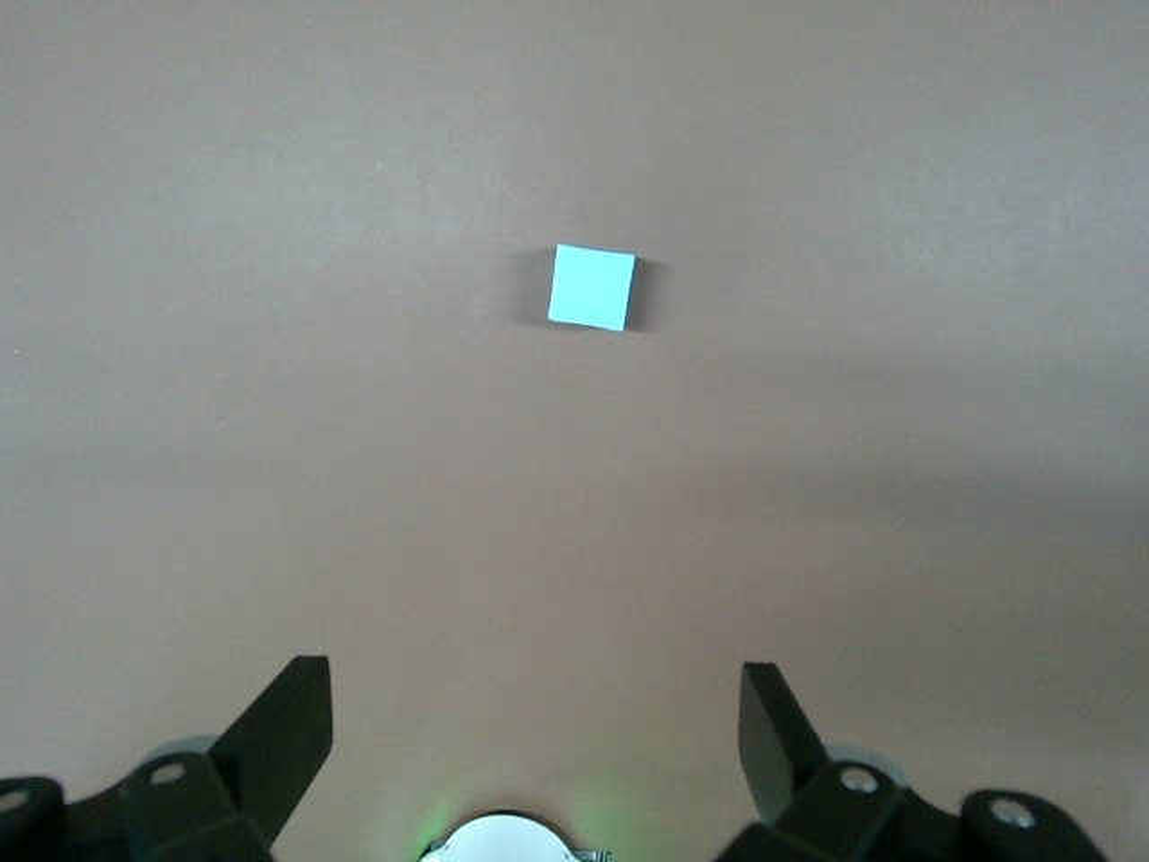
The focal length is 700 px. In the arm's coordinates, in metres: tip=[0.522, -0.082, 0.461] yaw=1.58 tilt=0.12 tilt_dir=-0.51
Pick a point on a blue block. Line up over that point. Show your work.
Blue block: pixel (593, 279)
Spot straight below the gripper: (599, 409)
Error right in the image: about -0.002 m
Error up in the image: about 0.111 m
Image right, in the arm's axes = (cos(yaw), sin(yaw)) = (cos(1.58), sin(1.58)) = (-0.009, 1.000)
Image up, in the arm's axes = (-sin(yaw), cos(yaw)) = (-1.000, -0.009)
Move = error right * image right + error up * image up = -0.002 * (-0.009, 1.000) + 0.111 * (-1.000, -0.009) = (-0.111, -0.003) m
New position = tip + move = (0.522, -0.082) + (-0.111, -0.003) = (0.411, -0.085) m
Distance to move = sqrt((-0.111)^2 + (-0.003)^2) = 0.111 m
Already lined up (within 0.02 m)? 0.111 >= 0.02, so no
